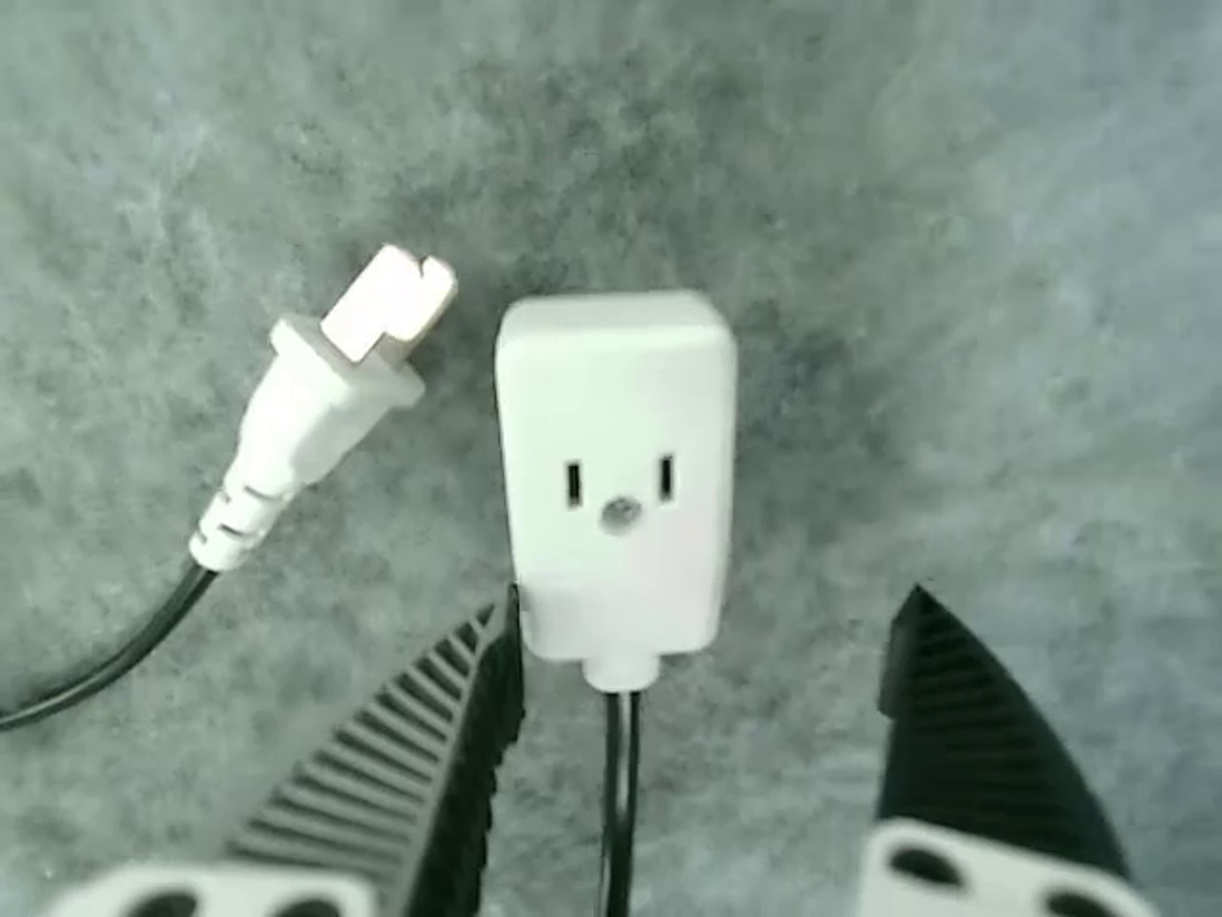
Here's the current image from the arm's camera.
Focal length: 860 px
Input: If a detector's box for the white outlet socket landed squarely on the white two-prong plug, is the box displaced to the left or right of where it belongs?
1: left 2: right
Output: 1
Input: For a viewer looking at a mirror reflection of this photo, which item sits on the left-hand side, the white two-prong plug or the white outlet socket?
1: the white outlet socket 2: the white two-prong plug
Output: 1
